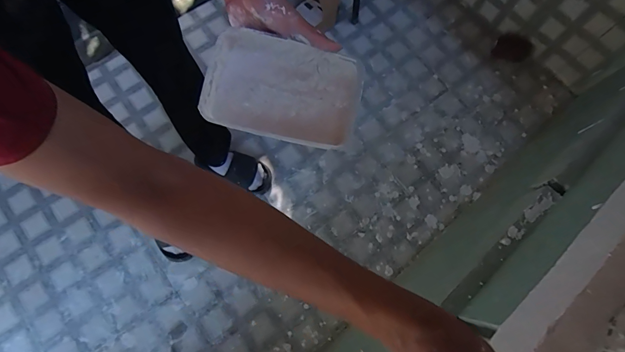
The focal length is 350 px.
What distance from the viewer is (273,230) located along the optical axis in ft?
0.963

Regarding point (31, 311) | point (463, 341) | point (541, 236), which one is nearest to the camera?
point (463, 341)

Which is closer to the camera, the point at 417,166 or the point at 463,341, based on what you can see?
the point at 463,341

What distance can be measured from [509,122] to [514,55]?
25.2 centimetres

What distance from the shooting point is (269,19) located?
377 mm

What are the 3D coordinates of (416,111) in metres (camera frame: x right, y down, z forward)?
(0.378, -0.234, 1.263)

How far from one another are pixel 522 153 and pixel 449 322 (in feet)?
3.847

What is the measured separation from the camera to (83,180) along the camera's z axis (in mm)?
255

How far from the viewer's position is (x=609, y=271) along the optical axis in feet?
1.125

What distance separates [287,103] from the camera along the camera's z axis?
1.316 ft

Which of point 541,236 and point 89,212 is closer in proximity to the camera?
point 541,236

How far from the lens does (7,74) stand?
0.201 metres

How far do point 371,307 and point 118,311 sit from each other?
3.474ft

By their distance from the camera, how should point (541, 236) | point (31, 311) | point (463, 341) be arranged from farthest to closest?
point (31, 311), point (541, 236), point (463, 341)

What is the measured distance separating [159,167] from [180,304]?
3.059ft

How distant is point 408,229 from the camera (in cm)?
115.9

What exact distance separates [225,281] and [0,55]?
0.981 m

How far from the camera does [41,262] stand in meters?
1.095

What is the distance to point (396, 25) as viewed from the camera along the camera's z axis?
1.351m

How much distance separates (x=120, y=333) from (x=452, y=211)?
1114 millimetres

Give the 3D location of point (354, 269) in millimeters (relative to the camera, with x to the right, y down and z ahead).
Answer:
(36, 79, 295)

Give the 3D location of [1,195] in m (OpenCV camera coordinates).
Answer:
(-1.009, 0.064, 1.133)
